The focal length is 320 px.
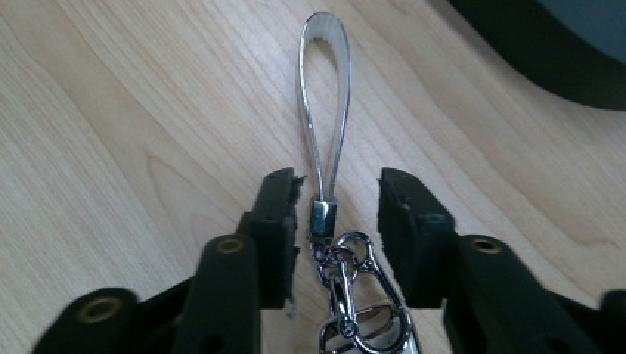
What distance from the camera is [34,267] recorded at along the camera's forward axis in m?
0.123

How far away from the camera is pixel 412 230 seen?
0.241ft

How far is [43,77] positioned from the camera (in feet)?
0.439

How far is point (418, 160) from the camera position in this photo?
0.137 m

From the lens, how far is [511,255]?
0.066 meters

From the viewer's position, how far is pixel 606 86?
128mm

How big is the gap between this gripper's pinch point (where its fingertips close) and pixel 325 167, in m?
0.024

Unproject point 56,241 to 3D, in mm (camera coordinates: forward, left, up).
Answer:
(125, 100, -25)

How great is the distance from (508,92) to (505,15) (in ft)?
0.105

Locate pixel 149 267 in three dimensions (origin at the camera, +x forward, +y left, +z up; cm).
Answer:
(12.5, 6.4, -3.6)

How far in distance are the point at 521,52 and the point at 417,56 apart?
1.70 inches

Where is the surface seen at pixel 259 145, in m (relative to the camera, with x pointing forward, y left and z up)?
(0.134, 0.022, 0.013)

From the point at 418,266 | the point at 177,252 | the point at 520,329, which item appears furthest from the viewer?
the point at 177,252

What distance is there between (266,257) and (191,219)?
0.216ft

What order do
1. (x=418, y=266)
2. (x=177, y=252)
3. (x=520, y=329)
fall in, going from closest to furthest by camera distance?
(x=520, y=329), (x=418, y=266), (x=177, y=252)

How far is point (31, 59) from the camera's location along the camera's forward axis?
135 mm

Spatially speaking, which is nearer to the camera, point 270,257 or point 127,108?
point 270,257

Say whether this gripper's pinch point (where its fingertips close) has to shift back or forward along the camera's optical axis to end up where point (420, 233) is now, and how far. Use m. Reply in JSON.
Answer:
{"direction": "back", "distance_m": 0.041}

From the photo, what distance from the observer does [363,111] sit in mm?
139

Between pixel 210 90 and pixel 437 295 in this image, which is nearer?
pixel 437 295

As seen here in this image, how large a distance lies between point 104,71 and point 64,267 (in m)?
0.082

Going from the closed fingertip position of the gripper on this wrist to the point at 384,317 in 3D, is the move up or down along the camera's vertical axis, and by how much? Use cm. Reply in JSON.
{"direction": "down", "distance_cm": 4.7}

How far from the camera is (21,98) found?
132 millimetres

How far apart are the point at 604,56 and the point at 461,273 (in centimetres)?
11.1

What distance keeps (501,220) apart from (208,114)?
0.131 metres

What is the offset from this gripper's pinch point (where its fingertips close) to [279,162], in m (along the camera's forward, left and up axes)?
(0.022, 0.022, 0.012)

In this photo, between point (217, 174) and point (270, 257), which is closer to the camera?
point (270, 257)
